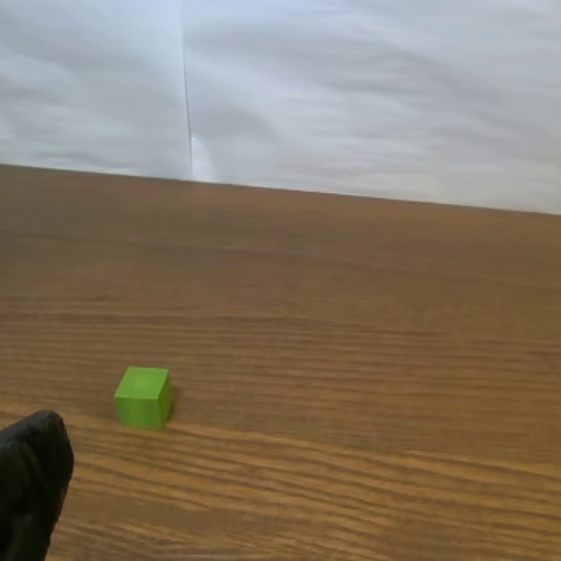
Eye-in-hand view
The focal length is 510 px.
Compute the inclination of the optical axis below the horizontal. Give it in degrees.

32

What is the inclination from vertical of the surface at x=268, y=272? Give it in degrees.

90

